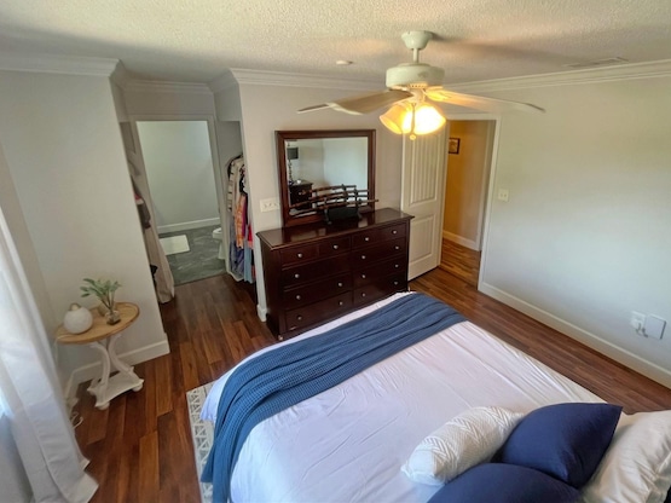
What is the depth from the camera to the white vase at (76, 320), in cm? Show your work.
Edges: (76, 303), (76, 334)
True size across the line of sight ≈ 20.3 cm
Size in pixels = 334 - 303 = 31 px
Focal length ≈ 320 px
Depth = focal length × true size / size in pixels = 320 × 20.3 / 31 = 209.5 cm
